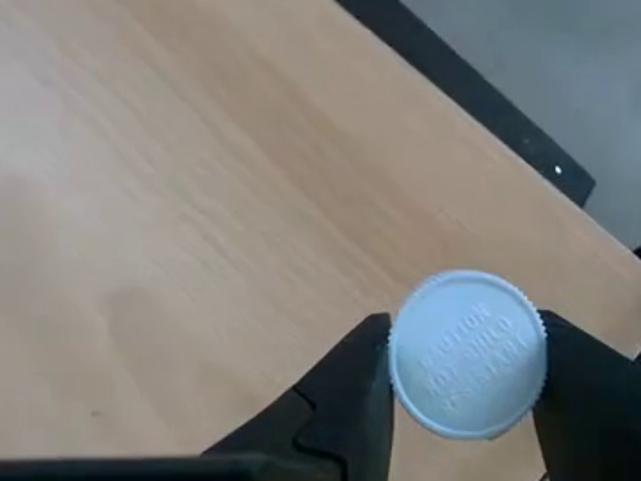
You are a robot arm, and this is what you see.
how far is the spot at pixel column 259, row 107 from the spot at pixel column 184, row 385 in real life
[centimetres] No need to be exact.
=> 9 centimetres.
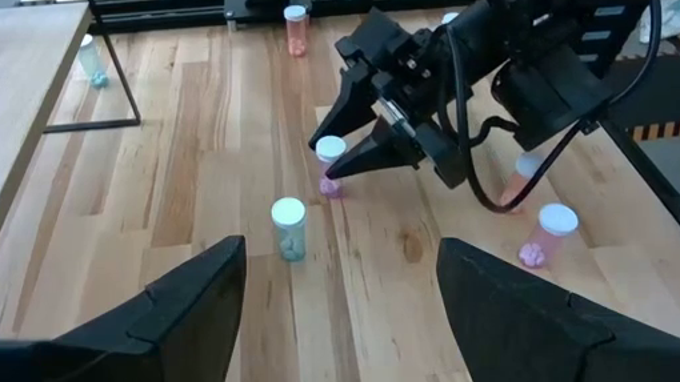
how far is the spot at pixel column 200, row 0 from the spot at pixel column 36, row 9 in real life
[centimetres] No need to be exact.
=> 30 centimetres.
